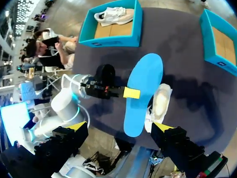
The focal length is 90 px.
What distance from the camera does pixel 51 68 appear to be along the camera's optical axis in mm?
1172

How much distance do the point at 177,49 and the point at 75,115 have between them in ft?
1.975

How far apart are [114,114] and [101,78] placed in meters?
0.389

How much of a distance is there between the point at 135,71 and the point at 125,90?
0.064 m

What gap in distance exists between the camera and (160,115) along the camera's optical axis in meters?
0.362

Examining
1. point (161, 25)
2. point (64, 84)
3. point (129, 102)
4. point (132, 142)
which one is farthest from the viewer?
point (132, 142)

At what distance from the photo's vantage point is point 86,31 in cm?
50.4

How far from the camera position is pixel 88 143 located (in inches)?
77.08

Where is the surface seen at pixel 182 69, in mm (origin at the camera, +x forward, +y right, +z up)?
(380, 346, 106)

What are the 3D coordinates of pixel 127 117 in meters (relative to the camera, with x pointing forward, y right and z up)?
(0.243, 0.026, -0.081)

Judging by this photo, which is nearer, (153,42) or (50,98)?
(153,42)

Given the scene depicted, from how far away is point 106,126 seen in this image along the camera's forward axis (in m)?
0.633

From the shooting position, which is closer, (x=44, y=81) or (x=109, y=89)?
(x=109, y=89)

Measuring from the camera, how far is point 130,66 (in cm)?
50.9

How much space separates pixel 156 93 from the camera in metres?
0.390

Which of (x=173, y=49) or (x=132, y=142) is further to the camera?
(x=132, y=142)

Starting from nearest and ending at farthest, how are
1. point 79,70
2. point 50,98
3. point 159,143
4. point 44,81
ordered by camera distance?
point 159,143
point 79,70
point 44,81
point 50,98

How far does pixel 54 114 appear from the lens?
2.801 meters

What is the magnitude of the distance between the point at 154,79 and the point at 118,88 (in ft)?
0.321

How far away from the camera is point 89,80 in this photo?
290 mm

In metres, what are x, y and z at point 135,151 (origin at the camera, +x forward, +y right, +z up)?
(0.772, 0.182, -0.675)

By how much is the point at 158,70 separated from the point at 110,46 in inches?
16.99

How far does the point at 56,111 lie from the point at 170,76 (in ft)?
1.845
